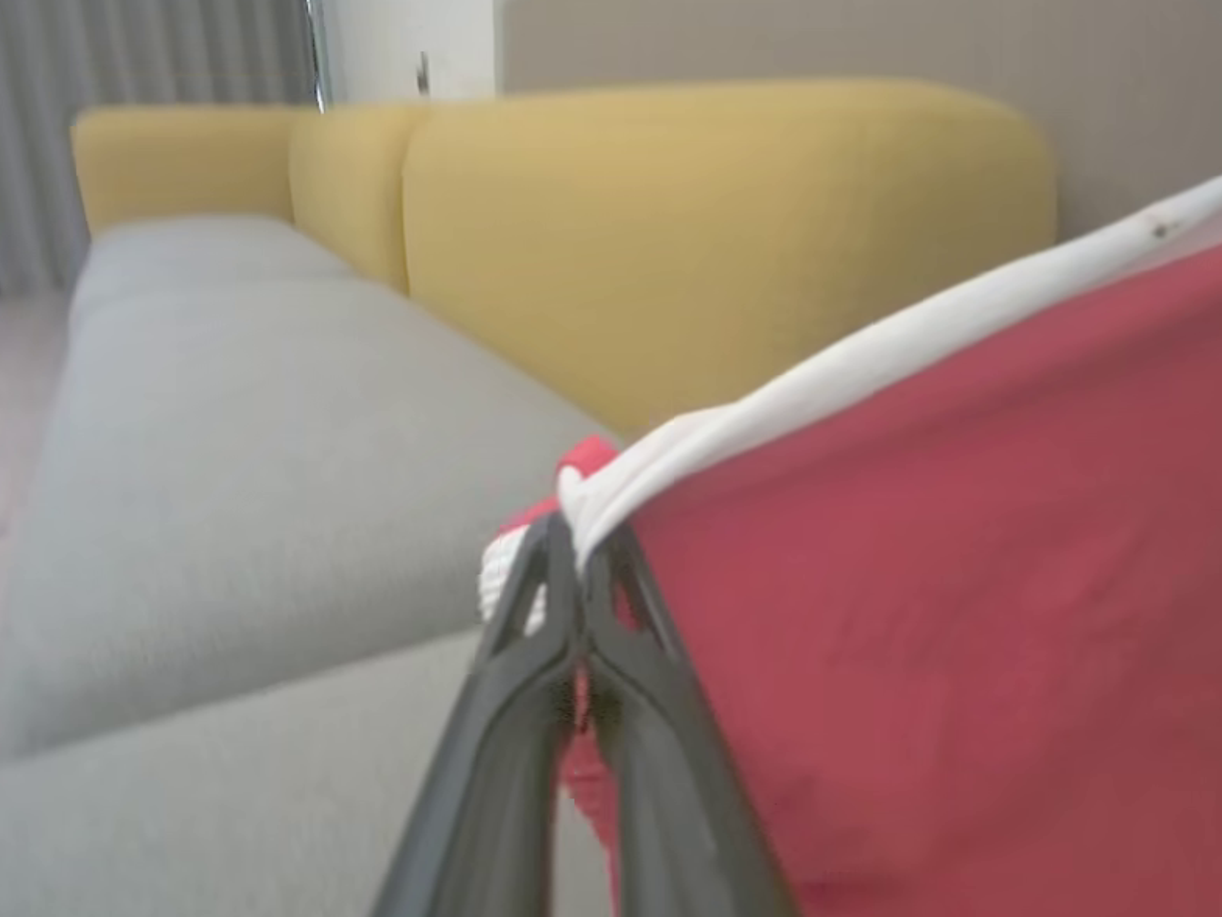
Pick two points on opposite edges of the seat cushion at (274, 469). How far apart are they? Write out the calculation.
Real size ≈ 52.7 cm
Opposite edges: (19, 541), (549, 392)
Size in the image = √((549 − 19)² + (541 − 392)²) = 551 px
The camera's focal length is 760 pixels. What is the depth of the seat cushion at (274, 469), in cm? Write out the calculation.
Depth = focal length × real size / size in the image = 760 × 52.7 / 551 = 72.7 cm
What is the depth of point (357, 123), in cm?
172.2
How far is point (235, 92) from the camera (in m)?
3.184
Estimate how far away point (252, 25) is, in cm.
312.9
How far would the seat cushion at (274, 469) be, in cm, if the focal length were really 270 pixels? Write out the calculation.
Depth = focal length × real size / size in the image = 270 × 52.7 / 551 = 25.8 cm
